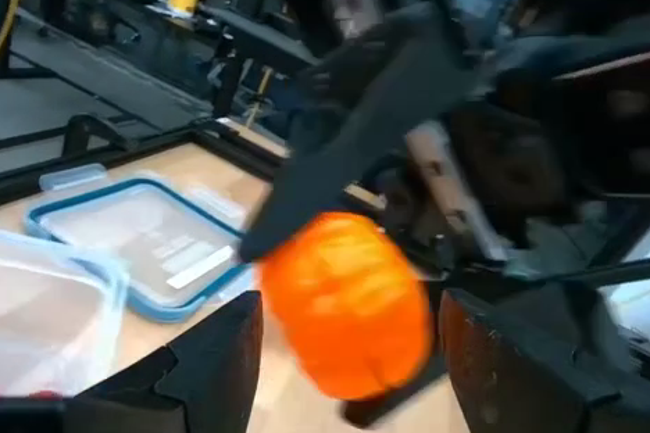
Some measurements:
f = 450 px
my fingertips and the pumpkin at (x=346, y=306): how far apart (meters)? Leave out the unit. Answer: 0.010
